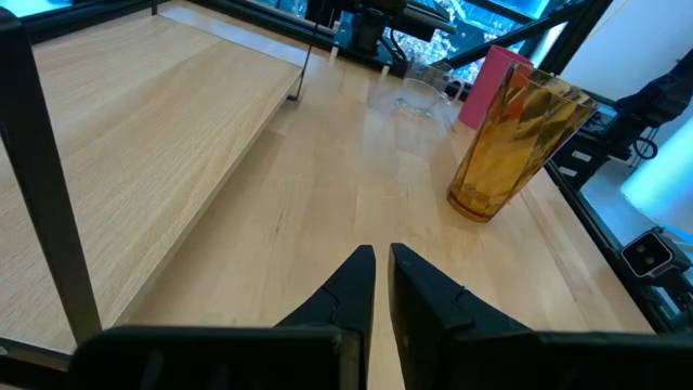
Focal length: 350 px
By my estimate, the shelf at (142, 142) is 25.3 cm from the camera.
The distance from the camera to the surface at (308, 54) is 61.4 cm.
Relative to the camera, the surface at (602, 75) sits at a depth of 269.1 cm.
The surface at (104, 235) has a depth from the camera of 19.0 cm.
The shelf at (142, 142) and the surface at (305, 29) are 55.5 cm apart.
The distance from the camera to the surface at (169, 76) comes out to 33.9 cm.
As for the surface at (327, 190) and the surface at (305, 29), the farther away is the surface at (305, 29).
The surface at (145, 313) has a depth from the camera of 21.1 cm.
